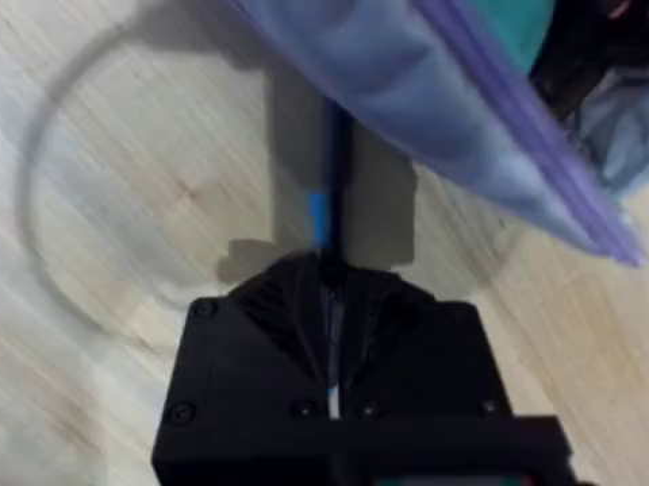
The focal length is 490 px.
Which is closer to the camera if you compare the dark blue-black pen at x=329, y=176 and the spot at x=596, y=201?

the spot at x=596, y=201

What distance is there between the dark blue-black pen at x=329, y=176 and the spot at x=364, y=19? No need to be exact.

around 9 cm

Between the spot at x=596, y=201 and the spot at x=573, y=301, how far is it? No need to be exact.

around 14 cm

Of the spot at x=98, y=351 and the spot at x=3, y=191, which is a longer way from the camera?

the spot at x=98, y=351

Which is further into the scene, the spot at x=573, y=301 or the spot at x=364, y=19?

the spot at x=573, y=301

